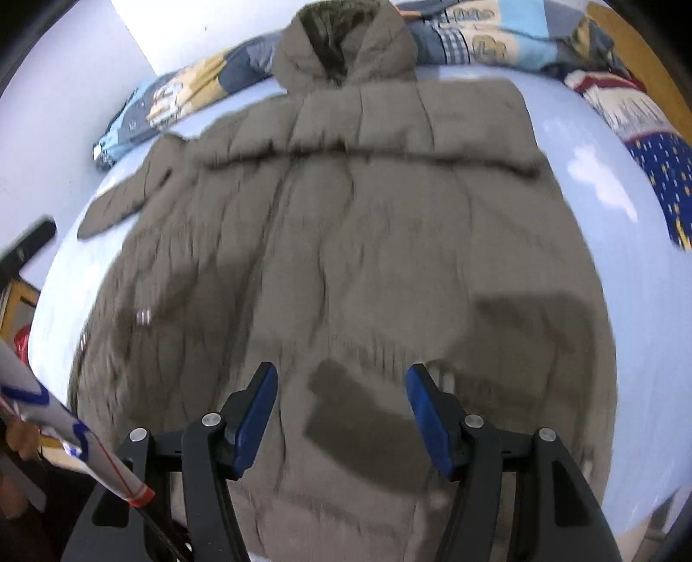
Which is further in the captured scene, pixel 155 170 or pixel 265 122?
pixel 155 170

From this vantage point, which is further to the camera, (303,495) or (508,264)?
(508,264)

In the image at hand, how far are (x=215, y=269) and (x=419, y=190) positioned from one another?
177 mm

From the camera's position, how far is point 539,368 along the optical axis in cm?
11.7

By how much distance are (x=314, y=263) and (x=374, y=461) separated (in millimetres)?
133

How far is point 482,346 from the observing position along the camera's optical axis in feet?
0.43

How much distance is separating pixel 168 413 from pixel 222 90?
74.3 cm

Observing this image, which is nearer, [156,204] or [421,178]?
[421,178]

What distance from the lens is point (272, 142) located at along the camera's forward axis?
0.23 metres

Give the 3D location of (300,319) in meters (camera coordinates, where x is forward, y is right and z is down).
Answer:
(0.168, -0.026, 0.014)

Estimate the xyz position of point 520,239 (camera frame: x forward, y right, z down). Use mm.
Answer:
(151, 125, -40)

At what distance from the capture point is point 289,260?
7.46 inches

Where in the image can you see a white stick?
[65,437]

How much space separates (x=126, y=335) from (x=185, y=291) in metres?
0.10

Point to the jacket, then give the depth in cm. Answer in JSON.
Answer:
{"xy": [368, 215], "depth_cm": 19.1}

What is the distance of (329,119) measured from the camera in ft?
0.75

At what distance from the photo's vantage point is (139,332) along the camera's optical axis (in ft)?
0.66

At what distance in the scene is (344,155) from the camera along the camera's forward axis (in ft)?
0.75

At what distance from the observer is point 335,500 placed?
117mm
